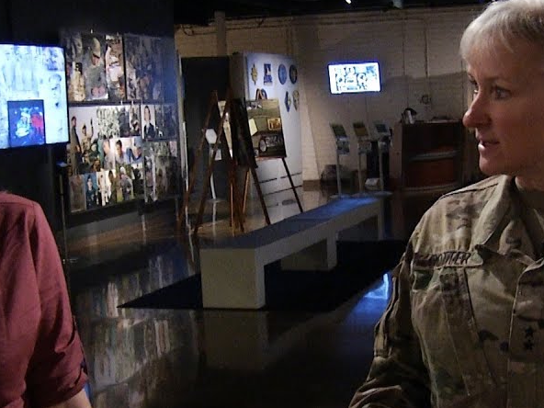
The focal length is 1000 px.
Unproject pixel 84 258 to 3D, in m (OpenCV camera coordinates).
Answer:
(-2.20, 0.64, 11.82)

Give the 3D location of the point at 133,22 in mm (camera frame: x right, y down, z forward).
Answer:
(-2035, -2677, 14964)

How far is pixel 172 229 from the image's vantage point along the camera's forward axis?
14364mm

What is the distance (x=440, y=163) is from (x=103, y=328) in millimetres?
12002

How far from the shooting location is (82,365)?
1772 mm

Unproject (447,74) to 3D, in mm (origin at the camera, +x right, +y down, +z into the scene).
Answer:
(3912, -2883, 22240)

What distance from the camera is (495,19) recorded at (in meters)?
1.59

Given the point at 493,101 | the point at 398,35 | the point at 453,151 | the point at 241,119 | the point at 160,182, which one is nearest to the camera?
the point at 493,101

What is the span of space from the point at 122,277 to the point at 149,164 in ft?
15.4

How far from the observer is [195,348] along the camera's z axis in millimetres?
7212

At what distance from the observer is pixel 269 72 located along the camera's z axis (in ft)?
67.1

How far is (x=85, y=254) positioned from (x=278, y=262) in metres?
2.64

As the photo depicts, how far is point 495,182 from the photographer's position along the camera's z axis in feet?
5.73

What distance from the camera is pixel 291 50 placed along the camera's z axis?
23481 millimetres

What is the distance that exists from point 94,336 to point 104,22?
7345 mm

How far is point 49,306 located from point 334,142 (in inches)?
858

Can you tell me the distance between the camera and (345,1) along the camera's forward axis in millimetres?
21338

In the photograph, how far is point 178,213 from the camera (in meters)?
14.7

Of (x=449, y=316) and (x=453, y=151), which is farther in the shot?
(x=453, y=151)

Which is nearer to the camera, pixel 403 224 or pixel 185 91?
pixel 403 224

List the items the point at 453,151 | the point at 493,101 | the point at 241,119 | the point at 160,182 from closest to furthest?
the point at 493,101 → the point at 241,119 → the point at 160,182 → the point at 453,151

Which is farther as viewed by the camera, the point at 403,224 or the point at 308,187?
the point at 308,187

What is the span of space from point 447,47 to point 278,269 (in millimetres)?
12845
